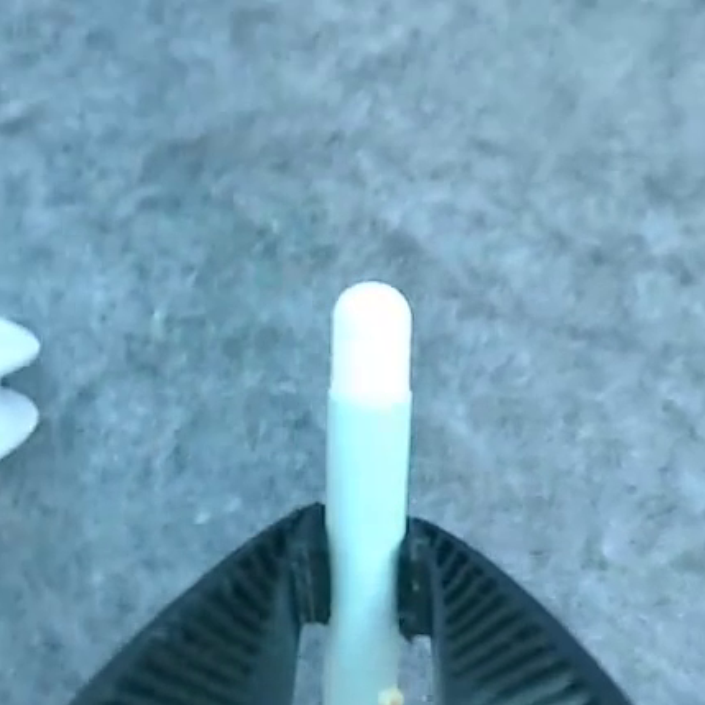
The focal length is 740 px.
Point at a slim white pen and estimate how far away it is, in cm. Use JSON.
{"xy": [370, 400], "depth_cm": 10.5}
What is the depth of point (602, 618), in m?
0.14
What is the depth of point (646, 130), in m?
0.14
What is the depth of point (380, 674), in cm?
12.2
